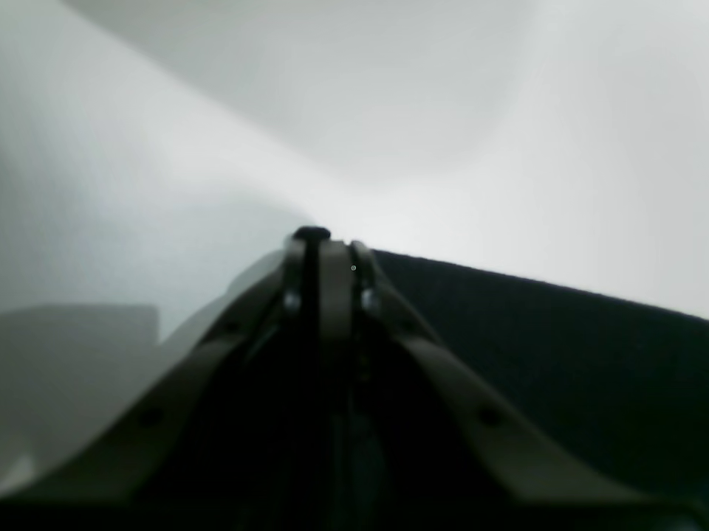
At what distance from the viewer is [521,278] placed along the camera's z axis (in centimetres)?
13.1

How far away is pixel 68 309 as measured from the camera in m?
0.106

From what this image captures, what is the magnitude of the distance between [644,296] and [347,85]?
12.0 centimetres

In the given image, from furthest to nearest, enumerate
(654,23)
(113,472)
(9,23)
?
1. (654,23)
2. (9,23)
3. (113,472)

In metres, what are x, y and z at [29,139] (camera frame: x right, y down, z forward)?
(-0.089, -0.034, 0.102)

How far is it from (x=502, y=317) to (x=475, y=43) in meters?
0.088

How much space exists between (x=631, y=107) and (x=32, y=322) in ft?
0.648

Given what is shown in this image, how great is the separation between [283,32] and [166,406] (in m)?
0.107

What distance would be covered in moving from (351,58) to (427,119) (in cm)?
3.0

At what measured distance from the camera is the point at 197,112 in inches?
4.37

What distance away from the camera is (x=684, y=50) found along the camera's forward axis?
0.482 ft

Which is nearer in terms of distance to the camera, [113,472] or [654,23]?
[113,472]

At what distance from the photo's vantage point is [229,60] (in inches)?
4.46

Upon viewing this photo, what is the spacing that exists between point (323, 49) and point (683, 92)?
0.125 meters

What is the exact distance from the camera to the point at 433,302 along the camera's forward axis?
0.122 m

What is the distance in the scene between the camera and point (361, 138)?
12.2cm

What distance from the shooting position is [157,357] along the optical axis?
0.363ft

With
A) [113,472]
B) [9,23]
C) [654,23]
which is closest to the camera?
[113,472]

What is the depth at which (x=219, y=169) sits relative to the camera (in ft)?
0.368

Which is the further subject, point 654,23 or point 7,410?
point 654,23

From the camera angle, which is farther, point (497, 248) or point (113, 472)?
point (497, 248)

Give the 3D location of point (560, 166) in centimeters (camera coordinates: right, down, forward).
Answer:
(6.7, -3.2, 13.7)

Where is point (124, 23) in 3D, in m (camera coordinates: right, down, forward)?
(-0.066, -0.070, 0.110)
